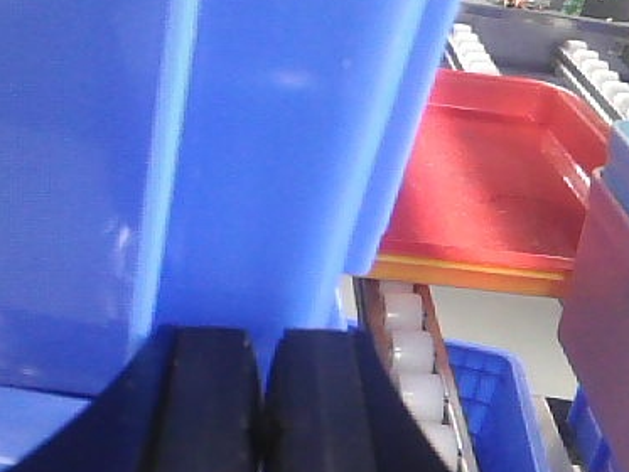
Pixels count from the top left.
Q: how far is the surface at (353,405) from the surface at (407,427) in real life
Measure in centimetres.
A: 0.7
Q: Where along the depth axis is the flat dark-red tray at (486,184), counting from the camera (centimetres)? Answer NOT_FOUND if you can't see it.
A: 65.0
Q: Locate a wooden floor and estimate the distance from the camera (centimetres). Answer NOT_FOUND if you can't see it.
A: NOT_FOUND
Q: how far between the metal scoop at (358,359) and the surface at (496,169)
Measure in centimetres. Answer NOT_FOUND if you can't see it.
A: NOT_FOUND
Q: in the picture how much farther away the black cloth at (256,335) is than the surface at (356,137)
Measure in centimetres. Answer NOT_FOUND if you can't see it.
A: NOT_FOUND
